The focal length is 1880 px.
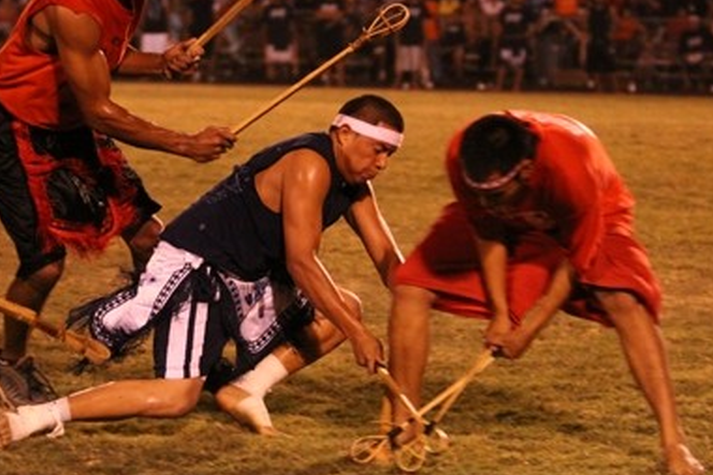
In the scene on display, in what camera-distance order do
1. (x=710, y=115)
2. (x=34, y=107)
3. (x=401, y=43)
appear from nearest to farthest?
(x=34, y=107), (x=710, y=115), (x=401, y=43)

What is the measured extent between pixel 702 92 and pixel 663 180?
13885 millimetres

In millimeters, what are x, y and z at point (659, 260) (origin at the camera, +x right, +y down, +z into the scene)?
(1838, 141, 11494)

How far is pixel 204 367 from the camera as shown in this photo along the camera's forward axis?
6.84 meters

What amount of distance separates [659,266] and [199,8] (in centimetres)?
2075

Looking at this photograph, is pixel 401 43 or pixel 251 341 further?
pixel 401 43

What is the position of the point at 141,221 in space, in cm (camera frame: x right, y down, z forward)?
(-93, -7, 806)

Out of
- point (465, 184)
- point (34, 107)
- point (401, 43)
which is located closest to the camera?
point (465, 184)

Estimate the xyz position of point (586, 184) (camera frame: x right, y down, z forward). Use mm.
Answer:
(777, -180, 6387)

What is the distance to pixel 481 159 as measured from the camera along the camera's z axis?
6.19m

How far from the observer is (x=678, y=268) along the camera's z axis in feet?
36.8

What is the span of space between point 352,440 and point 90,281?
380 cm

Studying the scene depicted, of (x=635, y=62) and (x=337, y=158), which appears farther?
(x=635, y=62)

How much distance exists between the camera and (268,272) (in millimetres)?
7155

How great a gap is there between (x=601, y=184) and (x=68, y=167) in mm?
2444

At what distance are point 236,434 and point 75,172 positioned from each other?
144 centimetres

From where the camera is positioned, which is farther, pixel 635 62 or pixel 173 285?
pixel 635 62

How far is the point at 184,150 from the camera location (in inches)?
284

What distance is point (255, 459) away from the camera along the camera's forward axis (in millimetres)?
6769

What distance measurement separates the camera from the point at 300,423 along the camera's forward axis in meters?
7.36

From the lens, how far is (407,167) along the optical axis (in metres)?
16.0

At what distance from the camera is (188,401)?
22.2 ft

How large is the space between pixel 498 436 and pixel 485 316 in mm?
513
